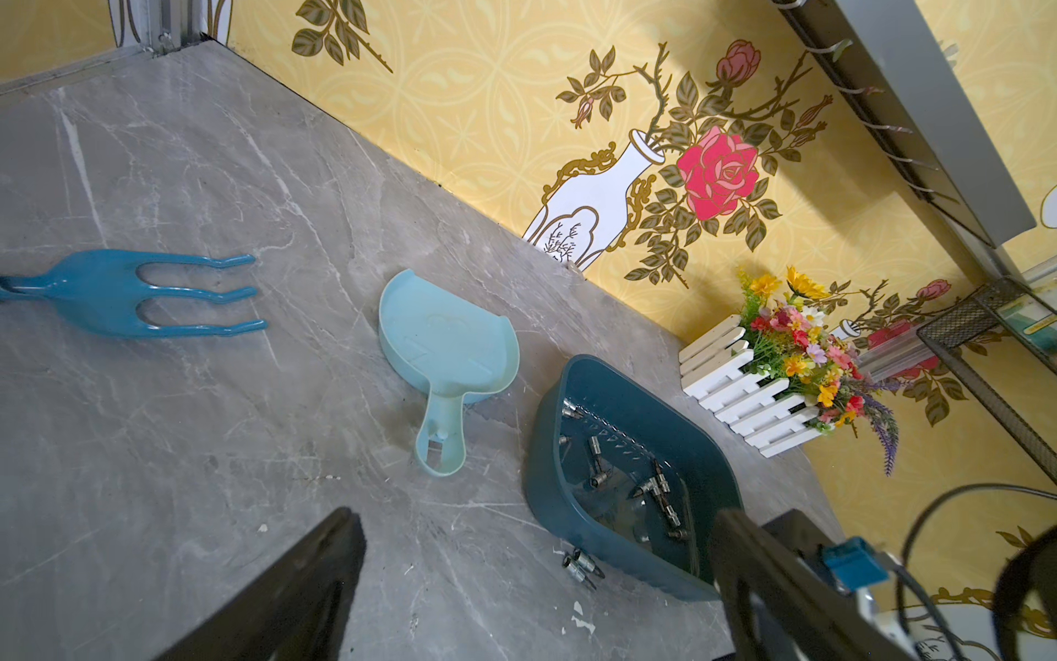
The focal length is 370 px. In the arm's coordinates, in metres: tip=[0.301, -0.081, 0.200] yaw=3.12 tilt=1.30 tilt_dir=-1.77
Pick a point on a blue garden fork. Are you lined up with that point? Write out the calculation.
Blue garden fork: at (93, 287)
Going straight down, the gripper lands at: (341, 629)
Error right in the picture ≈ -0.199 m
Error up in the picture ≈ 0.142 m
Picture right, in the arm's axes = (cos(yaw), sin(yaw)) = (cos(3.12), sin(3.12)) = (-1.000, 0.022)
Picture up, in the arm's axes = (-sin(yaw), cos(yaw)) = (-0.022, -1.000)
Move = error right * picture right + error up * picture up = -0.199 * (-1.000, 0.022) + 0.142 * (-0.022, -1.000) = (0.196, -0.146) m
Goal = tip + move = (0.301, -0.081) + (0.196, -0.146) = (0.497, -0.227) m
Length of the move = sqrt(0.196^2 + (-0.146)^2) = 0.244 m
Lined up (within 0.02 m)? 0.244 >= 0.02, so no
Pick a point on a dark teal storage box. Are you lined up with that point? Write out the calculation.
Dark teal storage box: at (592, 384)
Going straight down, the gripper lands at: (341, 629)
Error right in the picture ≈ 0.186 m
Error up in the picture ≈ 0.210 m
Picture right, in the arm's axes = (cos(yaw), sin(yaw)) = (cos(3.12), sin(3.12)) = (-1.000, 0.022)
Picture up, in the arm's axes = (-sin(yaw), cos(yaw)) = (-0.022, -1.000)
Move = error right * picture right + error up * picture up = 0.186 * (-1.000, 0.022) + 0.210 * (-0.022, -1.000) = (-0.191, -0.206) m
Goal = tip + move = (0.301, -0.081) + (-0.191, -0.206) = (0.110, -0.287) m
Length of the move = sqrt((-0.191)^2 + (-0.206)^2) = 0.281 m
Lined up (within 0.02 m)? 0.281 >= 0.02, so no
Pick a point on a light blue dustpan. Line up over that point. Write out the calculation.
Light blue dustpan: at (449, 345)
Going straight down, the gripper lands at: (341, 629)
Error right in the picture ≈ 0.030 m
Error up in the picture ≈ 0.216 m
Picture right, in the arm's axes = (cos(yaw), sin(yaw)) = (cos(3.12), sin(3.12)) = (-1.000, 0.022)
Picture up, in the arm's axes = (-sin(yaw), cos(yaw)) = (-0.022, -1.000)
Move = error right * picture right + error up * picture up = 0.030 * (-1.000, 0.022) + 0.216 * (-0.022, -1.000) = (-0.035, -0.215) m
Goal = tip + move = (0.301, -0.081) + (-0.035, -0.215) = (0.266, -0.296) m
Length of the move = sqrt((-0.035)^2 + (-0.215)^2) = 0.218 m
Lined up already (within 0.02 m)? 0.218 >= 0.02, so no
